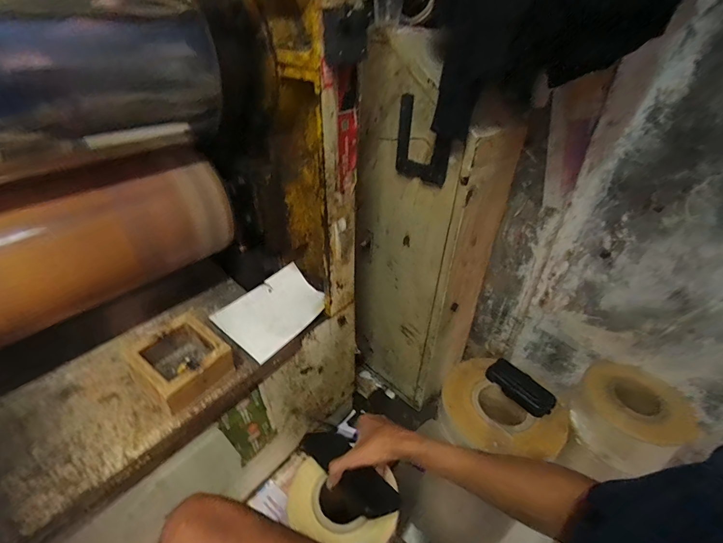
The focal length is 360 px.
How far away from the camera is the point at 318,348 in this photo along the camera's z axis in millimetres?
786

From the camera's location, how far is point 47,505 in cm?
47.0

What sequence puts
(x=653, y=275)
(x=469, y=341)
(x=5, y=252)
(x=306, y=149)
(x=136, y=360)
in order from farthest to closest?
(x=469, y=341) > (x=653, y=275) > (x=306, y=149) > (x=136, y=360) > (x=5, y=252)

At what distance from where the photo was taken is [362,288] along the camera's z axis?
1.060 metres

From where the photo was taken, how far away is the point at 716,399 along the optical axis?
80.4cm

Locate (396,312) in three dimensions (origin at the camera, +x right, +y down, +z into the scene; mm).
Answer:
(99, 115, 1004)

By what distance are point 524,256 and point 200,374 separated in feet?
2.600

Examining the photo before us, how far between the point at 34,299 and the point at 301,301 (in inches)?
17.24

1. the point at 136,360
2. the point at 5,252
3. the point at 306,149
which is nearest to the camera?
the point at 5,252

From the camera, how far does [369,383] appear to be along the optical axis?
46.60 inches

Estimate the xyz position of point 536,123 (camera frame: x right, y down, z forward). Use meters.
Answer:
(0.368, -0.310, 0.747)

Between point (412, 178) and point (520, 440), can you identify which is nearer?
point (520, 440)

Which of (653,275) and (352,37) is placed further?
(653,275)

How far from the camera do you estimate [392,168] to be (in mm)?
811

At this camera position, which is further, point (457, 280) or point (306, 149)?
point (457, 280)

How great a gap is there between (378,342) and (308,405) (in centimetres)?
34.7

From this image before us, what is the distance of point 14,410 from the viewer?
55.1 cm

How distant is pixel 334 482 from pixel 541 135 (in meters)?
0.774

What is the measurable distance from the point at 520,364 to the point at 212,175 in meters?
1.006

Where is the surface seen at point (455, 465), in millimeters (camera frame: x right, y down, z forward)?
(114, 235, 430)

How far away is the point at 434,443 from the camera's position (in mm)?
451

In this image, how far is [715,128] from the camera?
0.581 metres

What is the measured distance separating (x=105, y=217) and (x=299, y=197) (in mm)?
338
